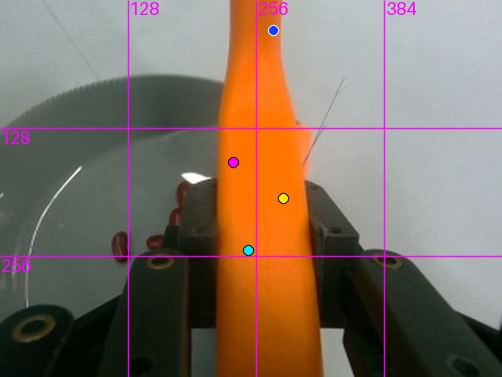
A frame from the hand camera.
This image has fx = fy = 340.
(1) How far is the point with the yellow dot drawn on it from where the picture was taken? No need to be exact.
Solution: Its depth is about 9 cm.
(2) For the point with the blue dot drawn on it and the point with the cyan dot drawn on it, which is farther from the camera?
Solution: My answer is the point with the blue dot drawn on it.
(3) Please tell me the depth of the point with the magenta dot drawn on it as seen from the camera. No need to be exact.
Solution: That's 9 cm.
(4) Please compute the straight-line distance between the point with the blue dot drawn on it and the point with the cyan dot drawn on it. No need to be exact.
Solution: About 7 cm apart.
